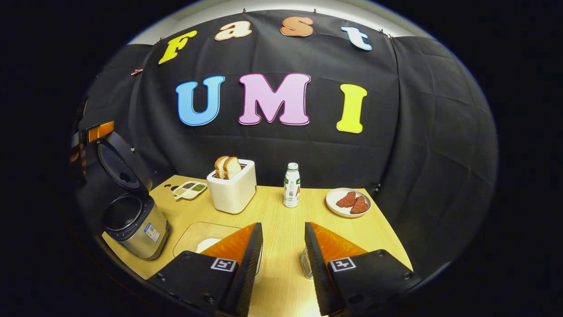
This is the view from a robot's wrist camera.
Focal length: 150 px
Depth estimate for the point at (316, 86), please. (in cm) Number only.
67.1
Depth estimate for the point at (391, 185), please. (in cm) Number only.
75.1
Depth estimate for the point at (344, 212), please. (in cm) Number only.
51.4
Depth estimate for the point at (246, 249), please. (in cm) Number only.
8.7
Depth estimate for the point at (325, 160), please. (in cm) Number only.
81.2
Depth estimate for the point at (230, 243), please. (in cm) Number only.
9.5
